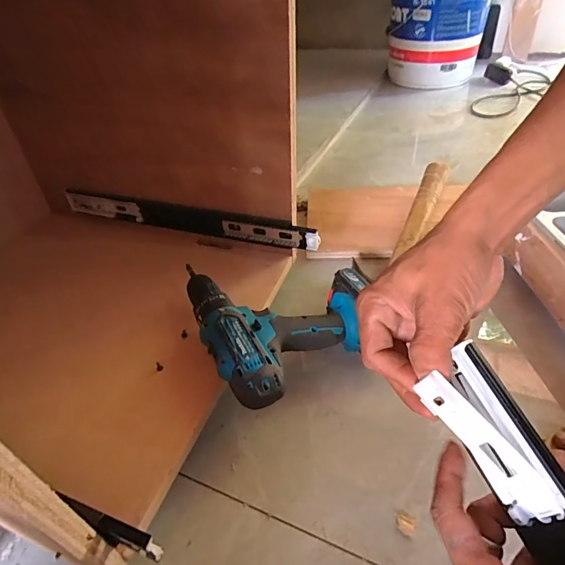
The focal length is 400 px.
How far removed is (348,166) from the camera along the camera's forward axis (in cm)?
91.7

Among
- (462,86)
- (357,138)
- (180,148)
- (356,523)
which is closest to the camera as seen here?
(356,523)

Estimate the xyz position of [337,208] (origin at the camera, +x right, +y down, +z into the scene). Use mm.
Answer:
(102, -137, 745)

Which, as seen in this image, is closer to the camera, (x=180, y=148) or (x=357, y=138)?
(x=180, y=148)

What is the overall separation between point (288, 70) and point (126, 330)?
36.1cm

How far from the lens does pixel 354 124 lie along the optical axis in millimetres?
1064

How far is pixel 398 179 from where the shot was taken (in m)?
0.857

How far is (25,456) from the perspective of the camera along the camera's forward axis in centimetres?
38.5

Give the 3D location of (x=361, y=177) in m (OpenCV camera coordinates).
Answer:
(0.171, -0.227, 0.872)

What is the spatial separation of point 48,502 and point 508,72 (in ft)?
4.851

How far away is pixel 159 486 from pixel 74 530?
0.351 feet

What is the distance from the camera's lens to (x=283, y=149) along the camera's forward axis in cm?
49.6

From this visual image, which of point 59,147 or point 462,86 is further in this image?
point 462,86

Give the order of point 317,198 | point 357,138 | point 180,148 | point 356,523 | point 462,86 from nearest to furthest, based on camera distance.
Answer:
point 356,523, point 180,148, point 317,198, point 357,138, point 462,86

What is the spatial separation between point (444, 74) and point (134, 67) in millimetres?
1041

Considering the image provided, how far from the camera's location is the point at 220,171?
0.550 m

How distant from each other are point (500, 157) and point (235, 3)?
1.008 feet

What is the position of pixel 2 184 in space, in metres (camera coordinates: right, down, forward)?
(-0.468, -0.165, 0.677)

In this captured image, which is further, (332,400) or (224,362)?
(332,400)

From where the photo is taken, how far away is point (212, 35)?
43.1 centimetres

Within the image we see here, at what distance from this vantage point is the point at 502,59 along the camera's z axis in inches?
47.46

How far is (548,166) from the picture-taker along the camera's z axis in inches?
10.52

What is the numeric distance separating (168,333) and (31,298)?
221mm
